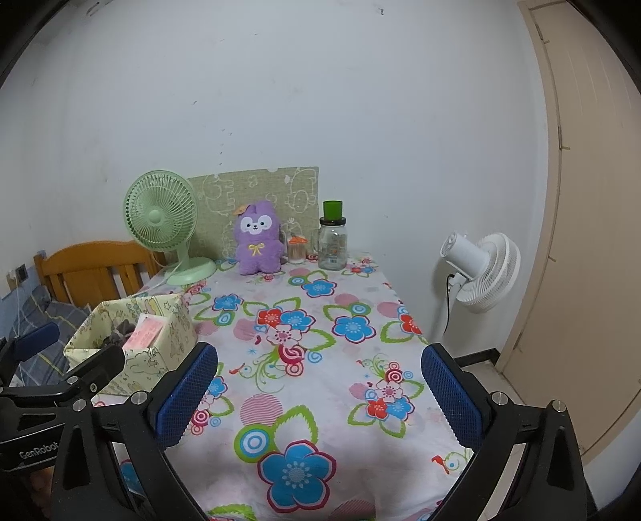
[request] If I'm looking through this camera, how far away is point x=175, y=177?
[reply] 49.4 centimeters
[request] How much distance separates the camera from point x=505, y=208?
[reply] 79.3 centimeters
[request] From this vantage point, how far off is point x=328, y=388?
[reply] 32.6 centimeters
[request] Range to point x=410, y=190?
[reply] 75.8 centimeters
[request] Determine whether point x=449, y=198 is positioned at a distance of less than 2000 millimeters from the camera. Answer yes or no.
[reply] Yes
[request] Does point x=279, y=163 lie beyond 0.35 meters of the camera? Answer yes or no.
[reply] Yes
